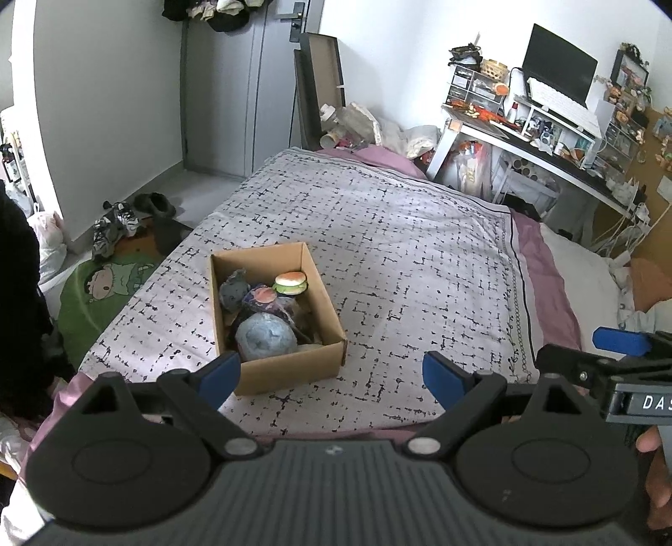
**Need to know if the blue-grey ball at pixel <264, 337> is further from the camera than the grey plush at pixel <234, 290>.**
No.

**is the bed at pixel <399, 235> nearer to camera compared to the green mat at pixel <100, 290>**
Yes.

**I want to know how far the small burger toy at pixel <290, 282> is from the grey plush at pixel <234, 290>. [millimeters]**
About 91 mm.

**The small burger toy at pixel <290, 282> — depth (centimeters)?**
Looks like 48.2 cm.

